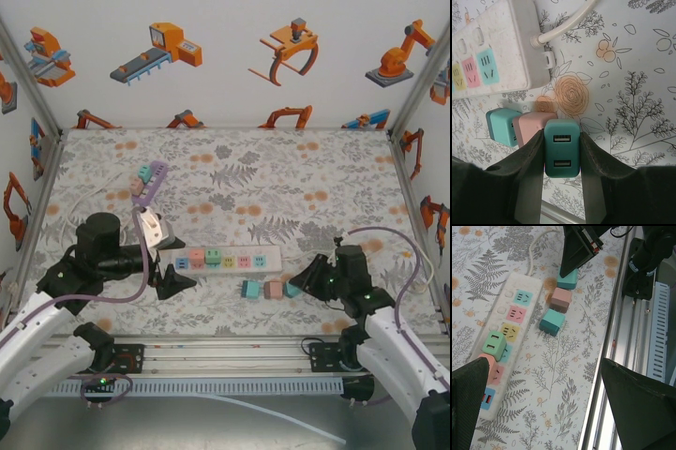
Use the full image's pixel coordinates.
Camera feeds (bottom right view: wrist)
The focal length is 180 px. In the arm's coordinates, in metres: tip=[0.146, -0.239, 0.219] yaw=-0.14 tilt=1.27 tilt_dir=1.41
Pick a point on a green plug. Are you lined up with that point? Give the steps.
Green plug: pixel (494, 345)
Going straight down, the gripper lands at: (539, 392)
Offset right in the picture ≈ -0.075 m
Offset up in the picture ≈ 0.063 m
Picture right, in the arm's axes = (cos(yaw), sin(yaw)) = (cos(-0.14), sin(-0.14)) = (0.990, -0.140)
Picture up, in the arm's axes = (-sin(yaw), cos(yaw)) = (0.140, 0.990)
Move = offset right × picture right + offset up × picture up = -0.075 × (0.990, -0.140) + 0.063 × (0.140, 0.990) = (-0.065, 0.073) m
New position = tip + move = (0.146, -0.239) + (-0.065, 0.073) = (0.081, -0.166) m
Length of the move = √((-0.065)² + 0.073²) = 0.098 m
Lined up (within 0.02 m)? 0.098 ≥ 0.02, so no
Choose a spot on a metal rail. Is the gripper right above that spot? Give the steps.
Metal rail: pixel (625, 338)
Going straight down, the gripper lands at: (539, 392)
Offset right in the picture ≈ 0.190 m
Offset up in the picture ≈ 0.117 m
Picture right, in the arm's axes = (cos(yaw), sin(yaw)) = (cos(-0.14), sin(-0.14)) = (0.990, -0.140)
Picture up, in the arm's axes = (-sin(yaw), cos(yaw)) = (0.140, 0.990)
Move = offset right × picture right + offset up × picture up = 0.190 × (0.990, -0.140) + 0.117 × (0.140, 0.990) = (0.204, 0.089) m
New position = tip + move = (0.146, -0.239) + (0.204, 0.089) = (0.350, -0.150) m
Length of the move = √(0.204² + 0.089²) = 0.223 m
Lined up (within 0.02 m)? 0.223 ≥ 0.02, so no
